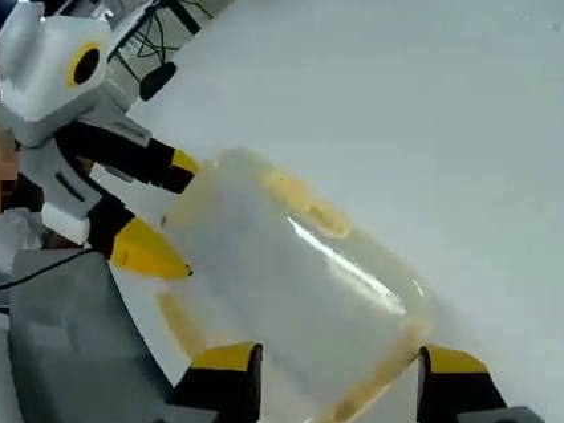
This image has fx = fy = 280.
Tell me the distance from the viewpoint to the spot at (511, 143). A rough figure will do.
roughly 165mm
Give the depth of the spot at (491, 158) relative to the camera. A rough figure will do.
roughly 171mm
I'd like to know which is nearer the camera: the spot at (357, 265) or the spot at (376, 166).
the spot at (357, 265)
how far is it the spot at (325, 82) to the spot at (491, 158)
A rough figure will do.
roughly 191mm
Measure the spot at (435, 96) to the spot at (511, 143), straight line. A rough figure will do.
roughly 84mm
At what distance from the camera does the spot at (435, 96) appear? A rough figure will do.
roughly 214mm
